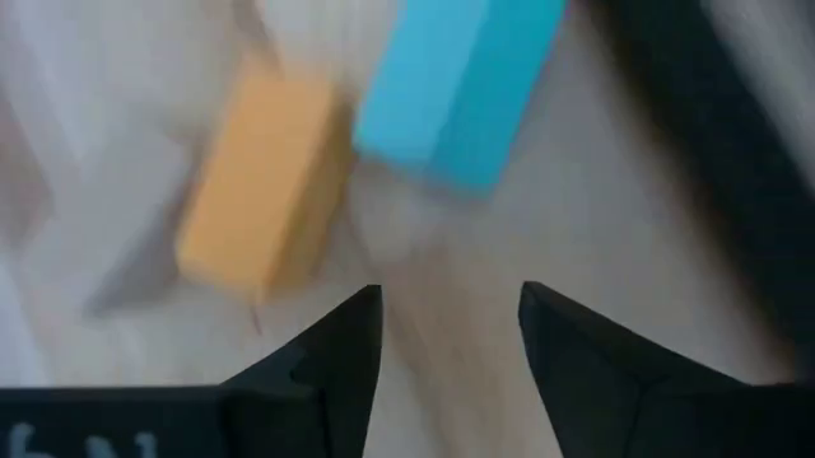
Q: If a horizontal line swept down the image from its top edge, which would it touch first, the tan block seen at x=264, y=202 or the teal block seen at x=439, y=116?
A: the teal block
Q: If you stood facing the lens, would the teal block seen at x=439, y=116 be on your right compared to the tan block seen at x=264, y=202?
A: no
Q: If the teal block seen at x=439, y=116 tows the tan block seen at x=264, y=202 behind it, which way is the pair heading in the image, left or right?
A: right
